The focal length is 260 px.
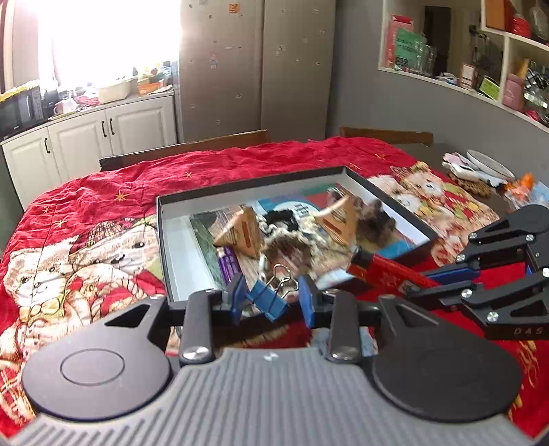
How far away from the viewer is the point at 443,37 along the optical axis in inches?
52.41

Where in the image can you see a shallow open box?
(165, 236)

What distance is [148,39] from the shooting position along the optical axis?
4.645ft

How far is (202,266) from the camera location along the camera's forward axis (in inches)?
10.82

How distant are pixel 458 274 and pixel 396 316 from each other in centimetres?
11.5

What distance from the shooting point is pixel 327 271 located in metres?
0.277

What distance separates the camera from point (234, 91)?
1226 millimetres

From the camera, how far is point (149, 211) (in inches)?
14.44

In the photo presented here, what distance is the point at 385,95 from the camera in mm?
1156

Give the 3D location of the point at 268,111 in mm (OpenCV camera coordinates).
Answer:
(-20, -603, 1362)

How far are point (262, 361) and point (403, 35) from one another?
143.8 centimetres

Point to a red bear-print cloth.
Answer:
[103,192]

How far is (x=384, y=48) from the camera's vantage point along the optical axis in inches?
41.08

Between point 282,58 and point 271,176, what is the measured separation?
3.834 feet

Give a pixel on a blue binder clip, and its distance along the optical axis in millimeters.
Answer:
[266, 298], 141 millimeters

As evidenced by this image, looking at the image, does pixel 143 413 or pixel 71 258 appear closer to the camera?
pixel 143 413

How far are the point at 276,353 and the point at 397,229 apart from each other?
33.9cm

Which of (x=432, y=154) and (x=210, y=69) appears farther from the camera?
(x=210, y=69)

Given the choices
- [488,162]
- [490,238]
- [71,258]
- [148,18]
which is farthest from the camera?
[148,18]

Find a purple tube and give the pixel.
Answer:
(228, 264)

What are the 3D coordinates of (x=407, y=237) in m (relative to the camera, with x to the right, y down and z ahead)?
(0.192, 0.028, 0.327)
